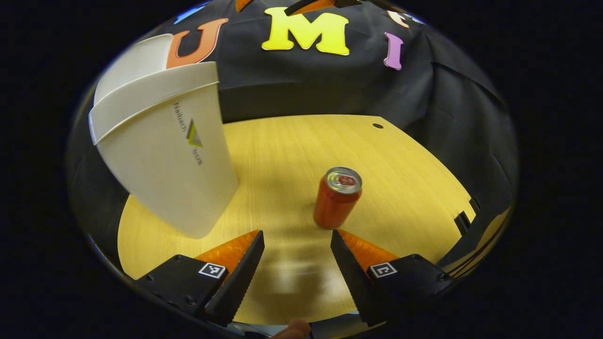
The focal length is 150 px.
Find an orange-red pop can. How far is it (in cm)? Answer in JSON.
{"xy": [337, 197], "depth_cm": 18.2}
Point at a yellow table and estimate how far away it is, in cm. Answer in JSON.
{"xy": [414, 188], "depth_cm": 32.7}
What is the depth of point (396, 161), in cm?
41.5
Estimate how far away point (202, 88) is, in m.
0.139
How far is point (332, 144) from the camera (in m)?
0.460
